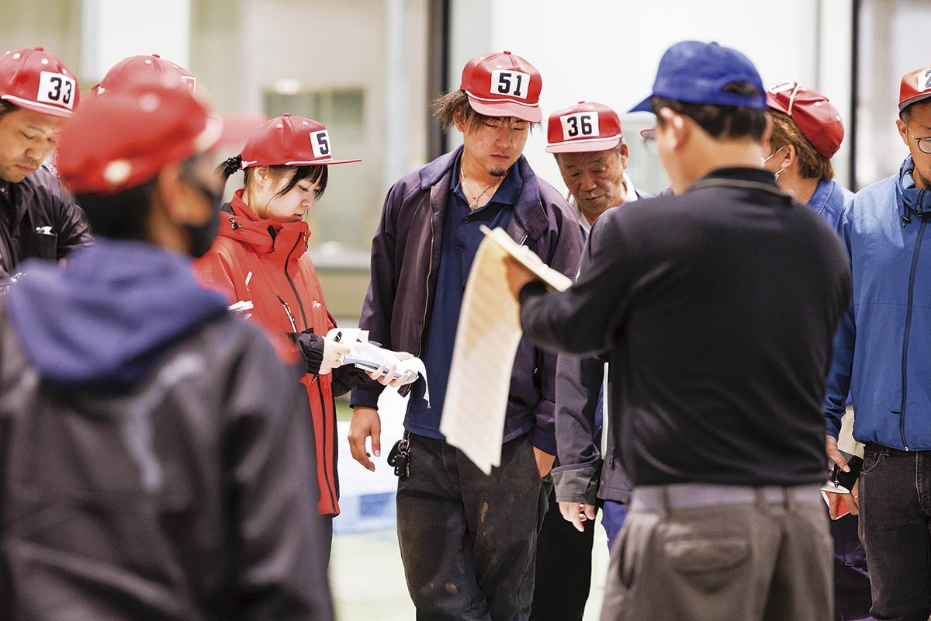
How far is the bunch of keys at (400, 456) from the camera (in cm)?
604.0
